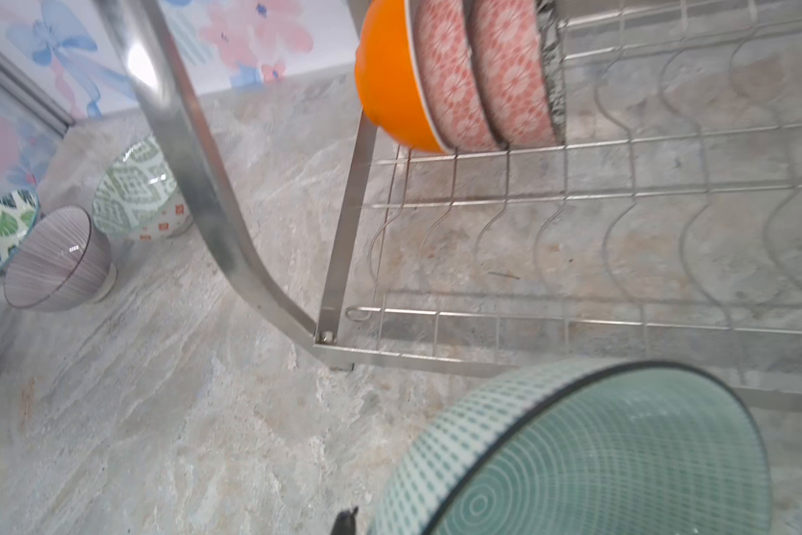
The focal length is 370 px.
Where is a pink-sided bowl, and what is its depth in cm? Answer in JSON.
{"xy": [442, 46], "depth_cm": 21.4}
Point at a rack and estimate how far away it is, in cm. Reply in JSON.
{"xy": [712, 235], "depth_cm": 24.6}
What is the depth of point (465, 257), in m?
0.297
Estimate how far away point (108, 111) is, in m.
0.606
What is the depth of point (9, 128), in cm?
58.2
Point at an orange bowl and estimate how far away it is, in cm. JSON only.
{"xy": [384, 67], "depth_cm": 23.2}
